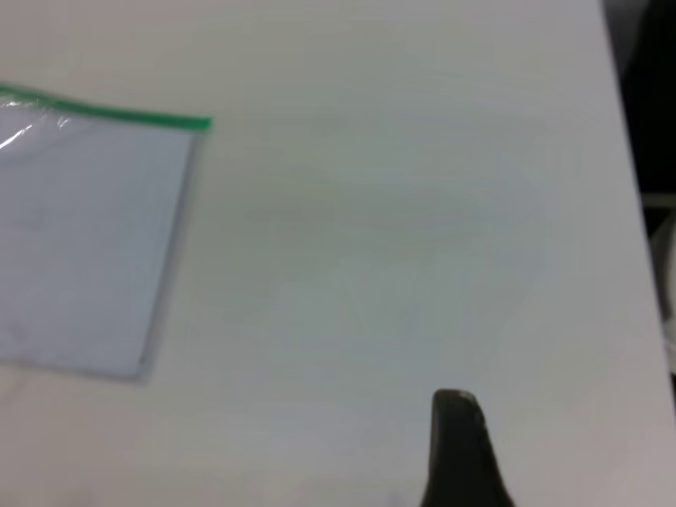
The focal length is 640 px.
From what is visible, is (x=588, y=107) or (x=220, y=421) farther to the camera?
(x=588, y=107)

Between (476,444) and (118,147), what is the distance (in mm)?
501

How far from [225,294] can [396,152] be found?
7.58 inches

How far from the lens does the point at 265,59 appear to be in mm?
590

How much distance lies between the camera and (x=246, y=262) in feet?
1.682

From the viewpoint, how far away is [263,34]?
60.1cm

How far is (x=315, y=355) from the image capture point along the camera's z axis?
0.488m

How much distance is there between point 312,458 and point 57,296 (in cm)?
22.8

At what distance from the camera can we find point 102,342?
0.481 metres

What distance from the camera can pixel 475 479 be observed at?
93 mm

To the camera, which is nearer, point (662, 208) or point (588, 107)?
point (588, 107)

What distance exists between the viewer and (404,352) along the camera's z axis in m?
0.492

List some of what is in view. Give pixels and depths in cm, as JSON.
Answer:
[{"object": "bag", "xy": [85, 233], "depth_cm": 51.2}]

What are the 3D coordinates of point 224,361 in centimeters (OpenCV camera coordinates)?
(-8.1, 7.7, 48.2)

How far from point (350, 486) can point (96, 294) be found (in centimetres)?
23.8

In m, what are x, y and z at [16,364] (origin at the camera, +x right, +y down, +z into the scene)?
(-0.230, 0.077, 0.473)

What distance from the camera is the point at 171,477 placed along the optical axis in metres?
0.451

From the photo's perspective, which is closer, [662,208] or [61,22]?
[61,22]
